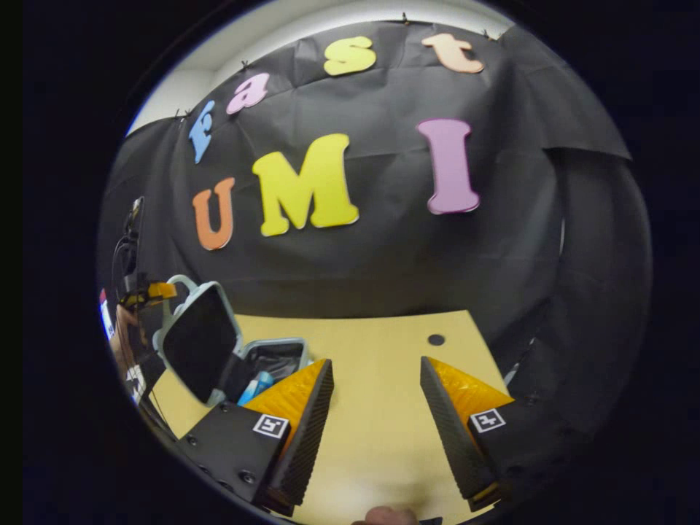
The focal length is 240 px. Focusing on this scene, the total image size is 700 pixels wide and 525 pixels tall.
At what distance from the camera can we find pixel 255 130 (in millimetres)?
700

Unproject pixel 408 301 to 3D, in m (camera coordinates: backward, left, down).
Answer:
(-0.806, -0.204, 0.151)

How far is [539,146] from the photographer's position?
529 mm

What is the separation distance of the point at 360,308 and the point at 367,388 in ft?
1.25

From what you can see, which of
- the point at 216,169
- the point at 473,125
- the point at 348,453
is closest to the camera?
the point at 348,453

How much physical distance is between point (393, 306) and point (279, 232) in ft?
1.63

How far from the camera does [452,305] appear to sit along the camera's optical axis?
30.72 inches

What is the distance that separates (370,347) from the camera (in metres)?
0.67

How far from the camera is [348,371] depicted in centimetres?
57.7

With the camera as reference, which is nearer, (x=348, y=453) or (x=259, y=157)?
(x=348, y=453)

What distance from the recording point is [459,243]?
70.1 centimetres

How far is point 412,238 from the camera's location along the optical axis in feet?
2.38

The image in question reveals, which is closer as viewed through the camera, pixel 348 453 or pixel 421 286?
pixel 348 453

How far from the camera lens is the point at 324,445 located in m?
0.34

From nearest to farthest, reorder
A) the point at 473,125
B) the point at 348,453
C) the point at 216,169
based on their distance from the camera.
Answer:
the point at 348,453 < the point at 473,125 < the point at 216,169

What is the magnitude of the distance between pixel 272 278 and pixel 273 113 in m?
0.71

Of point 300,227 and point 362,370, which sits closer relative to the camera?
point 362,370

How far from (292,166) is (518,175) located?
0.74 metres

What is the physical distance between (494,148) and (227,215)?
0.97 metres

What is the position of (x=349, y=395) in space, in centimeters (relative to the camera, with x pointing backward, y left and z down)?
(-48.7, 0.7, 35.5)

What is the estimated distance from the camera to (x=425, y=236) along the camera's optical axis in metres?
0.72

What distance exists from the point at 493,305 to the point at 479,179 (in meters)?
0.51

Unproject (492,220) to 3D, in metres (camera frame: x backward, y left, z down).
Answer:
(-0.656, -0.446, -0.163)
